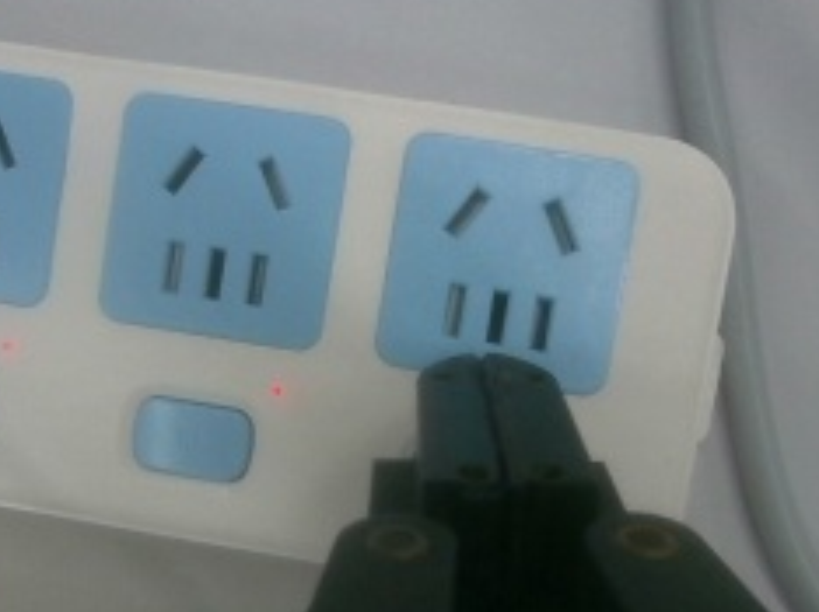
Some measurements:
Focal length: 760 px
The end socket at column 505, row 267 width (millimeters)?
34 mm.
How wide is the blue button at column 190, row 435, so I know how far to open the claw (millimeters)?
12 mm.
Q: distance between the small red light at column 274, row 389 and the end socket at column 505, row 267 (millimeters)?
38 mm.
Please report the distance between the lens and the end socket at column 505, row 267. Measure in millimeters.
110 mm.
